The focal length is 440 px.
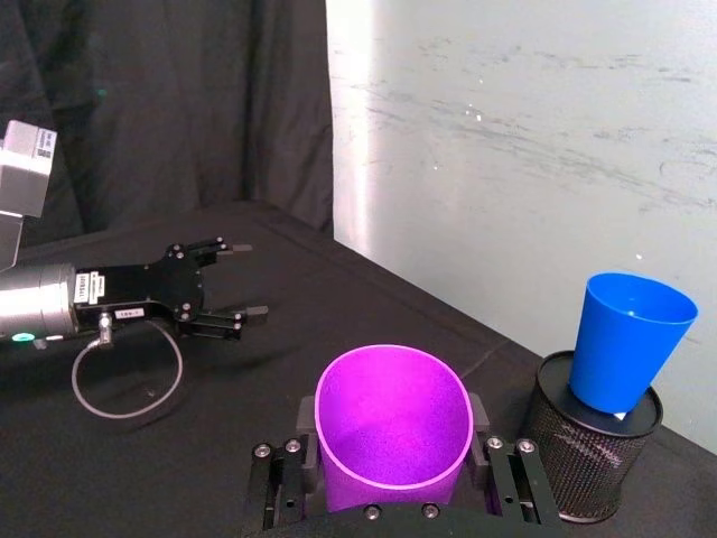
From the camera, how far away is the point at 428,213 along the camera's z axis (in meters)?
0.944

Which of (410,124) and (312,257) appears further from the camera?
(410,124)

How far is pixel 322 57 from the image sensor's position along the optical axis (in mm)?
853

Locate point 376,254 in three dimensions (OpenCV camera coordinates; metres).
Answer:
(0.050, -0.038, 1.138)

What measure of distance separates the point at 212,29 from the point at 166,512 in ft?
2.337

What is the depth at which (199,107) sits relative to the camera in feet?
2.502

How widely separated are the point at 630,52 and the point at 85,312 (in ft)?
2.268

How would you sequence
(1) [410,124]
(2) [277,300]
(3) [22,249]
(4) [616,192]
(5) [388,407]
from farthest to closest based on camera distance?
(1) [410,124] > (3) [22,249] > (4) [616,192] > (2) [277,300] > (5) [388,407]

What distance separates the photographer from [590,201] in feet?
2.184

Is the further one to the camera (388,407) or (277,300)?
(277,300)

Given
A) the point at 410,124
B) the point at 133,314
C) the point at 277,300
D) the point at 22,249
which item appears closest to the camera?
the point at 133,314

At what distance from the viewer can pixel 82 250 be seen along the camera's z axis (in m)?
0.676

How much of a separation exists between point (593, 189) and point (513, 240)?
16.8cm

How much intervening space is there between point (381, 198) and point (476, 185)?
28.2cm

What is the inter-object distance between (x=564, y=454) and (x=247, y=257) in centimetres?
50.4

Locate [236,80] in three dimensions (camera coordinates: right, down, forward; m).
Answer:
(-0.215, -0.338, 0.781)

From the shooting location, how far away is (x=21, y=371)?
0.440 metres

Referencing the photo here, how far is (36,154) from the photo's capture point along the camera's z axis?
9.84 inches

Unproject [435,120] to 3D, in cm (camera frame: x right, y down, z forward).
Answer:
(15.1, -29.1, 85.7)

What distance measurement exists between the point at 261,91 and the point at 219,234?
12.50 inches

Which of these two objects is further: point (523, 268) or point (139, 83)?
point (523, 268)

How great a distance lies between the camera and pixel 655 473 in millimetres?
368

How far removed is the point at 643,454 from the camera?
38.5cm
